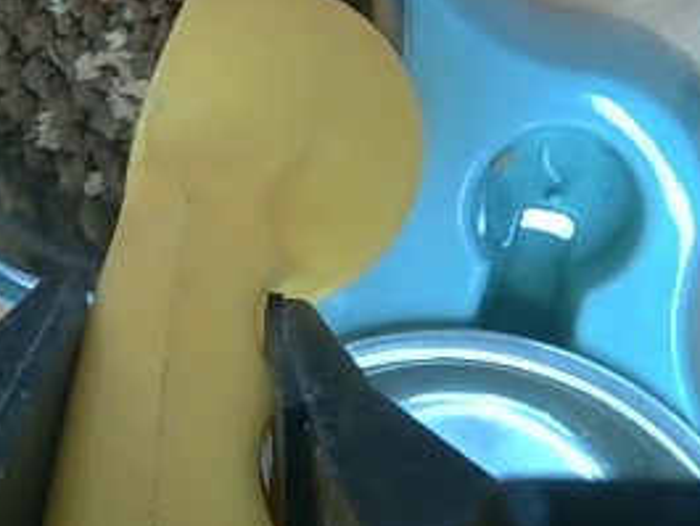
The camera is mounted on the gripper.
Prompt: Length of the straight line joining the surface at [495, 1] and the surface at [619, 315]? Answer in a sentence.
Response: The estimated distance from the surface at [619, 315] to the surface at [495, 1] is 72 mm.

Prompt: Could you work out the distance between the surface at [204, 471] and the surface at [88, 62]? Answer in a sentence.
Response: The straight-line distance between the surface at [204, 471] and the surface at [88, 62] is 182 mm.

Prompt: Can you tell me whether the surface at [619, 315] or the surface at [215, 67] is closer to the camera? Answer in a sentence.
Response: Depth-wise, of the surface at [619, 315] and the surface at [215, 67], the nearer is the surface at [215, 67].

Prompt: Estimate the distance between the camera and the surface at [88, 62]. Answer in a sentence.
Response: Measured from the camera, the surface at [88, 62] is 268 mm away.

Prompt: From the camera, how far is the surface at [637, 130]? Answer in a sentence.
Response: The surface at [637, 130] lies at roughly 229 mm from the camera.

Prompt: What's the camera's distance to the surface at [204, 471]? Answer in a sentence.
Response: The estimated depth of the surface at [204, 471] from the camera is 107 mm.

